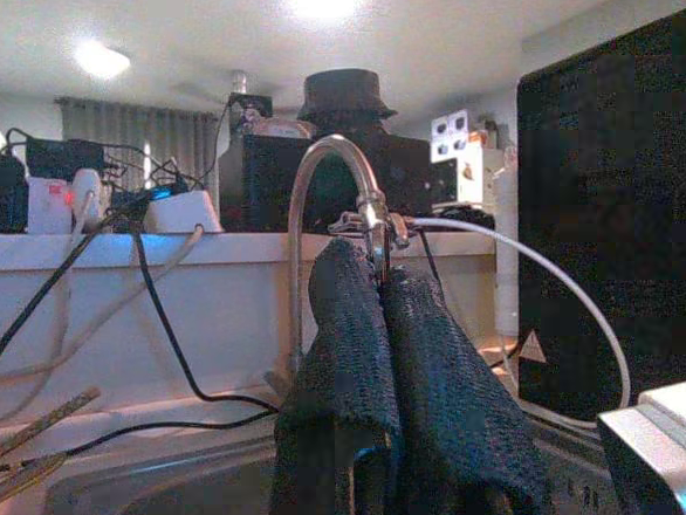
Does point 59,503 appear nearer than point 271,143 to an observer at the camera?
Yes

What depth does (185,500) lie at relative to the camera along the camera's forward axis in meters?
0.435

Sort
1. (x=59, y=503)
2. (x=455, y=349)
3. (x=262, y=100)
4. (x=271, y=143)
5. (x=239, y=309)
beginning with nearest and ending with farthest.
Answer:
(x=455, y=349)
(x=59, y=503)
(x=239, y=309)
(x=271, y=143)
(x=262, y=100)

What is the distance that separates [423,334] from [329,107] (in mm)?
702

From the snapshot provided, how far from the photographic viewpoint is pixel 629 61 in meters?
0.475

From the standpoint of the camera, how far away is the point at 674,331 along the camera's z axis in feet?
1.503

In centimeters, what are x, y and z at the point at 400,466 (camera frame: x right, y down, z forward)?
(0.7, 2.7, 6.0)

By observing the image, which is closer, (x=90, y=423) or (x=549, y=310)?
(x=90, y=423)

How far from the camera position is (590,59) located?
50.5 centimetres

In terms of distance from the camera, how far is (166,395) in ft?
1.685

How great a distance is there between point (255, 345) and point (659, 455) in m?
0.486

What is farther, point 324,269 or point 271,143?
point 271,143

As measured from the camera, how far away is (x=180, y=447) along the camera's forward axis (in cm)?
49.3

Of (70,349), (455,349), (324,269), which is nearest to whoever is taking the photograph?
(455,349)

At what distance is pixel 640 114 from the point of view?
1.543ft

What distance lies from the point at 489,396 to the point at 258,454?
48.0cm

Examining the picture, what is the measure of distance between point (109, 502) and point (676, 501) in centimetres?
43.4

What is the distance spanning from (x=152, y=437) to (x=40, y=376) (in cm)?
13.1

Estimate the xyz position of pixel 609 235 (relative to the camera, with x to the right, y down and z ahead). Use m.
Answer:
(0.287, -0.023, 0.505)

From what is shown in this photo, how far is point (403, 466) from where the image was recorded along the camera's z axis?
0.061m

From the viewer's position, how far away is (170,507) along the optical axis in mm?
424

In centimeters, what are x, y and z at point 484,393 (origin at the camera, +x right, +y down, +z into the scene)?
(1.9, 1.9, 6.4)

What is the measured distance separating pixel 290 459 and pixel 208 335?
0.495 m
